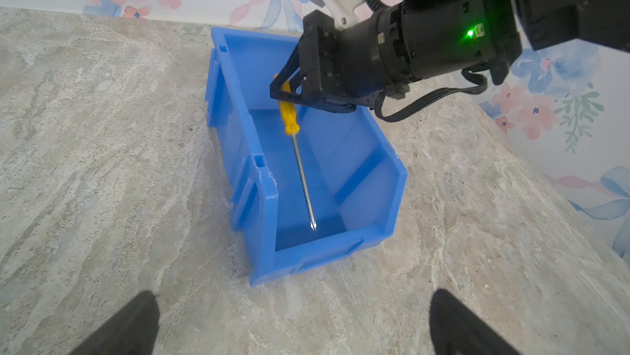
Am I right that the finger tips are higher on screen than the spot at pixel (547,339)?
yes
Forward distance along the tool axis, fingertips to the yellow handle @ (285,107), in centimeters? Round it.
23 centimeters
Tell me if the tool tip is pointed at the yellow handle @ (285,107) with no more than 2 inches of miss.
yes
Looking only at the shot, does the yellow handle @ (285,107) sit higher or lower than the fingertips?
higher
